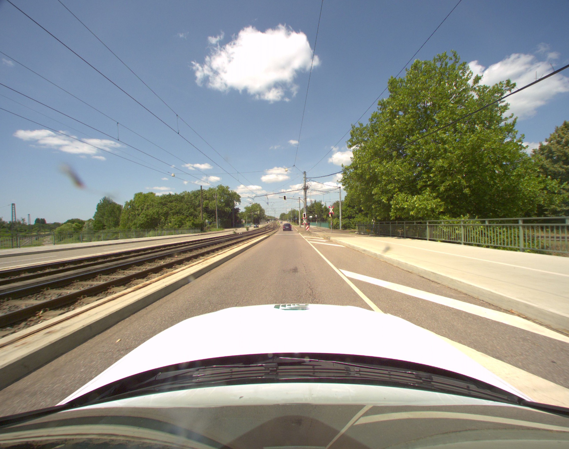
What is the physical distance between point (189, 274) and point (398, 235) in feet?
54.6

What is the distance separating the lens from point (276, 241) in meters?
19.5

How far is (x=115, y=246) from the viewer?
58.3ft

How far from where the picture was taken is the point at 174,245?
15.9 metres

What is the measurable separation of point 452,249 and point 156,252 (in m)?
14.1

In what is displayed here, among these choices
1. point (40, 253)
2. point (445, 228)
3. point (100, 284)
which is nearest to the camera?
point (100, 284)

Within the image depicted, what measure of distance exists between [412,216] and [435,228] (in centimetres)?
258

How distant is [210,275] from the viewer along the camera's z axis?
6.56 m

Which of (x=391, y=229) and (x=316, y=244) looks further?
(x=391, y=229)

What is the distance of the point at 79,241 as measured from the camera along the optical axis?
21524 millimetres

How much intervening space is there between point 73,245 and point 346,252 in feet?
76.4

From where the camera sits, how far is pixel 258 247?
47.4 feet

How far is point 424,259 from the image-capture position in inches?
282

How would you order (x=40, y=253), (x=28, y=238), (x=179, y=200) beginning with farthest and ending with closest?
(x=179, y=200) > (x=28, y=238) > (x=40, y=253)

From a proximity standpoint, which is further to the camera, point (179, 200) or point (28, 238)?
point (179, 200)

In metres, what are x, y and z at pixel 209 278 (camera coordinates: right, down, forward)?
(-2.28, 1.57, 6.13)

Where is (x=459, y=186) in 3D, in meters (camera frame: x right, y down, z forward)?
(11.36, -2.40, 14.11)

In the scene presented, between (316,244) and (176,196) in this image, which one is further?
(176,196)

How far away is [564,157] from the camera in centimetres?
2167

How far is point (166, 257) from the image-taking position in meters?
9.47

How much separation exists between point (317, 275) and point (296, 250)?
6.20 metres

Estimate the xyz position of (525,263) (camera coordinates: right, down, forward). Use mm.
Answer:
(6442, 1085, 5778)

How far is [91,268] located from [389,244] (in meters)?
12.9
